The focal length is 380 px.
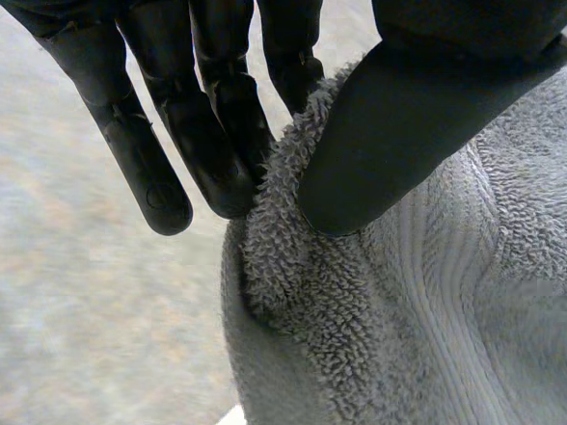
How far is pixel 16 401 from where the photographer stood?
540 millimetres

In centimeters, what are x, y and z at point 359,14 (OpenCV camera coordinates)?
(14.5, -37.9, 73.3)

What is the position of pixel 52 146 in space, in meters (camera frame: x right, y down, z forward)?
(-0.341, -0.097, 0.550)

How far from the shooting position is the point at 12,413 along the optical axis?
1.764ft

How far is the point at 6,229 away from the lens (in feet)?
1.744

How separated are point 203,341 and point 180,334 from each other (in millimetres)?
41

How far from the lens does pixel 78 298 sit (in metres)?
0.566

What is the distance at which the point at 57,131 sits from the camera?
551 mm

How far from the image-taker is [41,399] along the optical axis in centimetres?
55.1

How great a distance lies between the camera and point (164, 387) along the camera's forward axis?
613 millimetres

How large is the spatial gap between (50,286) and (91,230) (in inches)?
3.97

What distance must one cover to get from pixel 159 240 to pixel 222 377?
0.263 metres

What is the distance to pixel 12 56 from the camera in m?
0.529

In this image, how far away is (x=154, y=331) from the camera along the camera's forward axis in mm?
607

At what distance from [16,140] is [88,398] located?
0.404 metres

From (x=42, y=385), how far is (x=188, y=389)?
219 mm

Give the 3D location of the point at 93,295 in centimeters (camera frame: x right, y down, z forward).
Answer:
(-29.5, 12.9, 57.4)

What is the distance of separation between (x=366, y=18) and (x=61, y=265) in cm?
69.9
